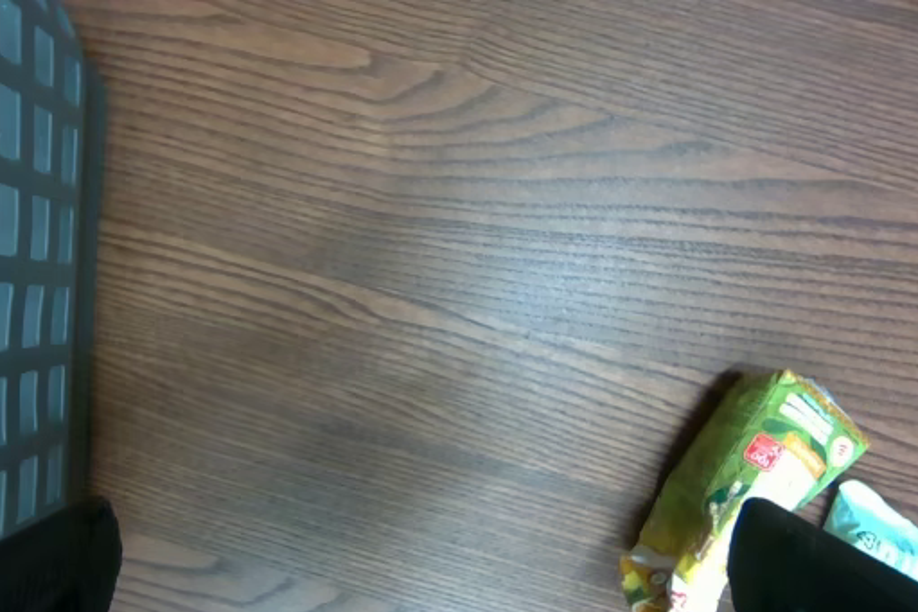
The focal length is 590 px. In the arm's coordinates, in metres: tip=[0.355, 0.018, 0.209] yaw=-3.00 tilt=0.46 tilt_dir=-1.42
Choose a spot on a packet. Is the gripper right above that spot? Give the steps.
Packet: pixel (778, 442)
Going straight down, the gripper lands at: (415, 389)
Error right in the image ~ 0.166 m
Error up in the image ~ -0.018 m
Image right, in the arm's axes = (cos(yaw), sin(yaw)) = (cos(-3.00), sin(-3.00)) = (-0.990, -0.141)
Image up, in the arm's axes = (-sin(yaw), cos(yaw)) = (0.141, -0.990)
Move = error right * image right + error up * image up = 0.166 * (-0.990, -0.141) + (-0.018) * (0.141, -0.990) = (-0.167, -0.006) m
New position = tip + move = (0.355, 0.018) + (-0.167, -0.006) = (0.188, 0.012) m
Length of the move = sqrt((-0.167)**2 + (-0.006)**2) = 0.167 m
Lined up (within 0.02 m)? 0.167 >= 0.02, so no
